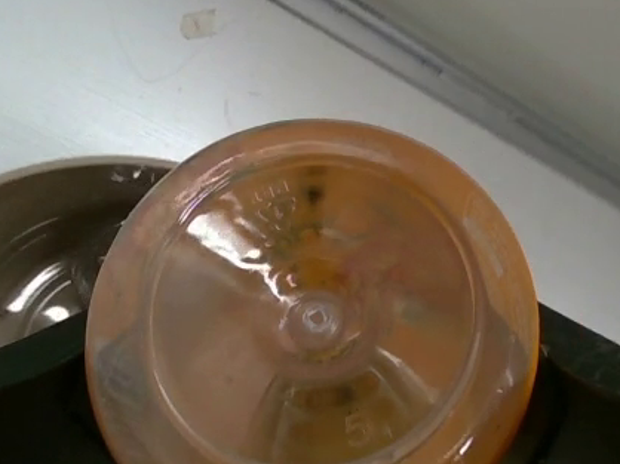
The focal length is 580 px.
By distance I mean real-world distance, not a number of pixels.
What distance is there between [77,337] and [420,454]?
5.5cm

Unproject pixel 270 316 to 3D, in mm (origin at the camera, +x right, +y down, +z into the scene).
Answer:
(-6, 14, 98)

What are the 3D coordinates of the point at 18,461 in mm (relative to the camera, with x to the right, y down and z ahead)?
(-33, 26, 69)

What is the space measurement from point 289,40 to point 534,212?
291 millimetres

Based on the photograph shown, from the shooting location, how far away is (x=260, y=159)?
98 millimetres

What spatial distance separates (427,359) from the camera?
91mm

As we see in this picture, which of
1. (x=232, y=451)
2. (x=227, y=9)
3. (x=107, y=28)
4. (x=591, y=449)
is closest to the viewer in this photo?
(x=591, y=449)

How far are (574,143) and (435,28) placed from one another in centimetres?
19.9

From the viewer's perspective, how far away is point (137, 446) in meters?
0.09

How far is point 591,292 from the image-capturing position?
22.90 inches

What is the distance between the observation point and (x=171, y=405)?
0.289ft

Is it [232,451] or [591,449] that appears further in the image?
[232,451]

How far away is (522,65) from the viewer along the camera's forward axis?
515mm

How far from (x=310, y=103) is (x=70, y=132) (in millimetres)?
190

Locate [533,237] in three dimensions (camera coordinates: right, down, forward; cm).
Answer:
(22.2, 0.6, 56.3)

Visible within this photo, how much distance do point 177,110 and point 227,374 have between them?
397mm

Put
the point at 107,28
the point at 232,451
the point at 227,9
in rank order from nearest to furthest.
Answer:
the point at 232,451 → the point at 107,28 → the point at 227,9

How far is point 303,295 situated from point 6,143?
393mm

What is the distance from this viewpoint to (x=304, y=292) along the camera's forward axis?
0.10m

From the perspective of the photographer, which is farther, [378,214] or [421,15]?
[421,15]

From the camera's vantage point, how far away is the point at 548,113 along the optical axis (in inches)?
22.24

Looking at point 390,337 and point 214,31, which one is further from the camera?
point 214,31

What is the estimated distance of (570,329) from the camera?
0.307 ft
